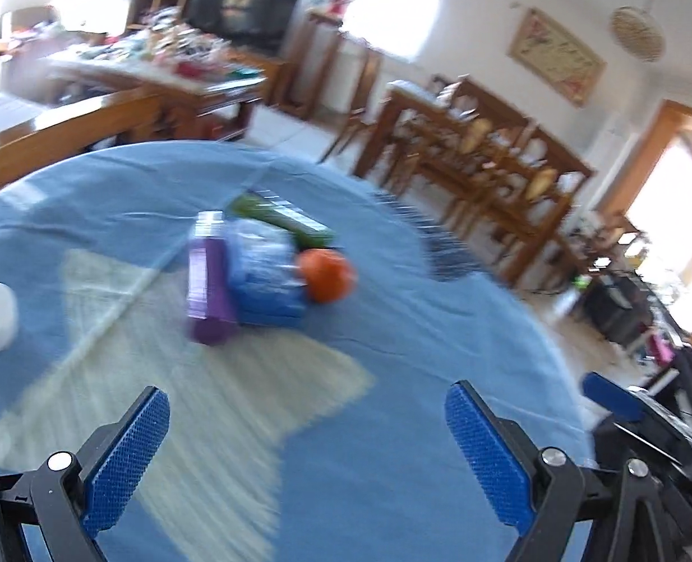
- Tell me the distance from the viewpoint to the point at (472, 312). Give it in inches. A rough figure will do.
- It's 13 in away.
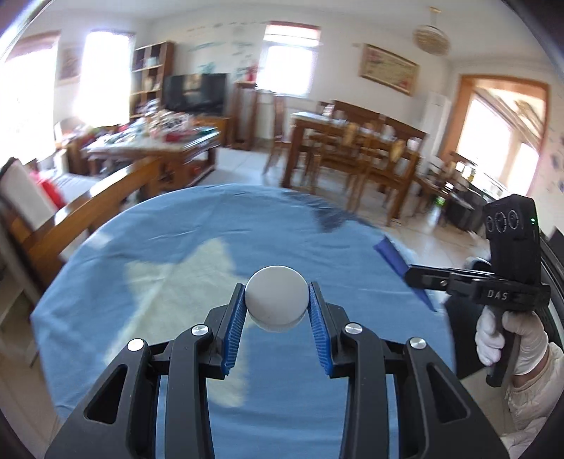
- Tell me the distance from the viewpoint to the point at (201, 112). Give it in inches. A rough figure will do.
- It's 128 in away.
